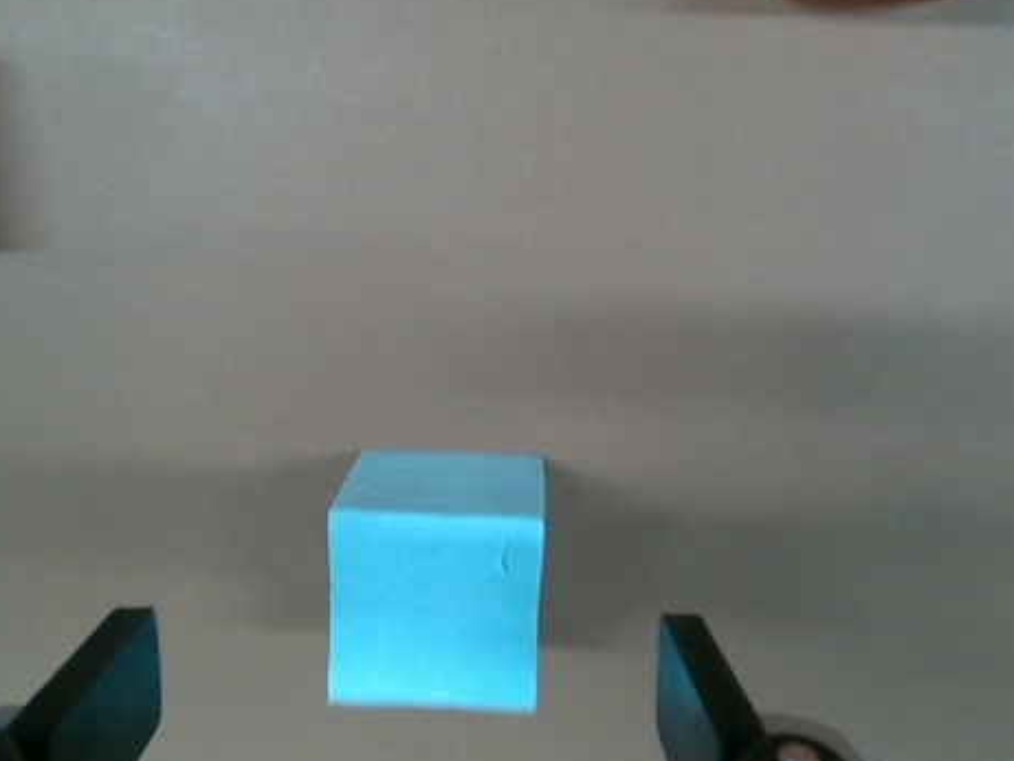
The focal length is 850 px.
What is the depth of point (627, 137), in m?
0.277
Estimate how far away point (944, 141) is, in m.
0.273
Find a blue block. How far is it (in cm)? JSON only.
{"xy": [434, 533], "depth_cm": 23.8}
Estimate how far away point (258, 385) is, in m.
0.296
